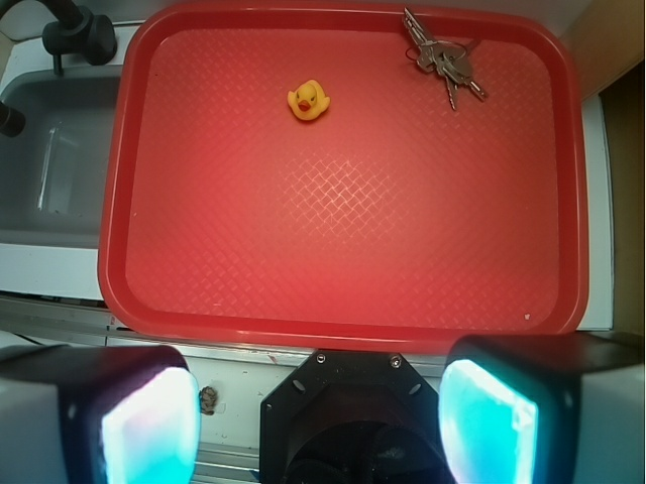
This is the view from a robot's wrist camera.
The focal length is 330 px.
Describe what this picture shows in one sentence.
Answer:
A red tray holding a small yellow rubber duck and a bunch of keys sits beside a grey sink, with the robot's gripper at the bottom of the view.
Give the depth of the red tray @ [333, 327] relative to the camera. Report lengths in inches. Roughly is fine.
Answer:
approx. 11 in
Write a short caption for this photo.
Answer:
Rubber duck and keys on a red tray
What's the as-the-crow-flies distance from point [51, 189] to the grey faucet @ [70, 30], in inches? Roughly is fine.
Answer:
approx. 6 in
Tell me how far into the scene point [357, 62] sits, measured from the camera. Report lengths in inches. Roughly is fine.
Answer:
approx. 11 in
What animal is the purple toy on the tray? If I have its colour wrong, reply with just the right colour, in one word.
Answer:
Yellow
